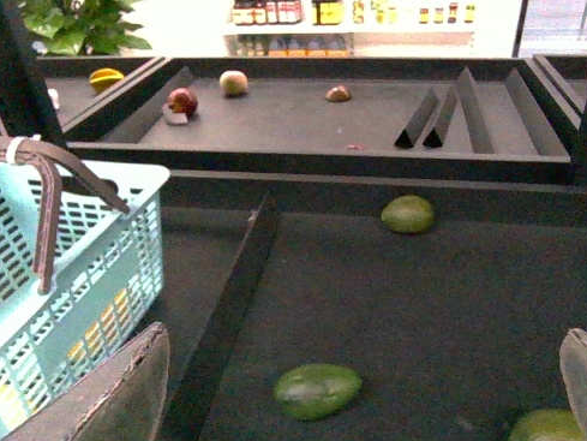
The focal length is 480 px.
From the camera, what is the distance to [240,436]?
52.4 centimetres

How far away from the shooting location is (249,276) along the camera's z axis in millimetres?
726

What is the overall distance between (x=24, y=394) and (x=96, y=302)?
125 mm

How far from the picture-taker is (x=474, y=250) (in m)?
0.79

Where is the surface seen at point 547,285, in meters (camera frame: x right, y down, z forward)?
(0.390, 0.099, 0.702)

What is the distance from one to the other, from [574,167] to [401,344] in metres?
0.48

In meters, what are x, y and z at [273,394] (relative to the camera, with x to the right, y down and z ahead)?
(-0.024, 0.209, 0.570)

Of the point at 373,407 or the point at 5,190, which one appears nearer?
the point at 373,407

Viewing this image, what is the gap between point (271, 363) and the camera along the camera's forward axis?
0.61m

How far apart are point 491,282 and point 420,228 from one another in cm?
15.8

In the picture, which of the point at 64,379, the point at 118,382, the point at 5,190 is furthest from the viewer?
the point at 5,190

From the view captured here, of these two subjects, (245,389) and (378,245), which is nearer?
(245,389)

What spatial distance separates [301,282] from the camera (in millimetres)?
750

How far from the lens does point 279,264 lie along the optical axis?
0.79 m

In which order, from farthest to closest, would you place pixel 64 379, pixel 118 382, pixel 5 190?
1. pixel 5 190
2. pixel 64 379
3. pixel 118 382

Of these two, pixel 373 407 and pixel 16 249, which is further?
pixel 16 249

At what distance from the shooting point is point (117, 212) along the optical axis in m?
0.56

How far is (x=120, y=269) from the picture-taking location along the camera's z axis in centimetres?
59.6

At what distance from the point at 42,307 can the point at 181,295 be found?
0.30m

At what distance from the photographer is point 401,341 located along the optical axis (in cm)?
62.8

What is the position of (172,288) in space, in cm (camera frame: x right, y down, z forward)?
(-18.3, 10.5, 73.8)

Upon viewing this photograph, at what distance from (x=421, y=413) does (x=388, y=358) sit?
0.09 metres

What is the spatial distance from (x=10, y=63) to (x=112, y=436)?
3.420 ft
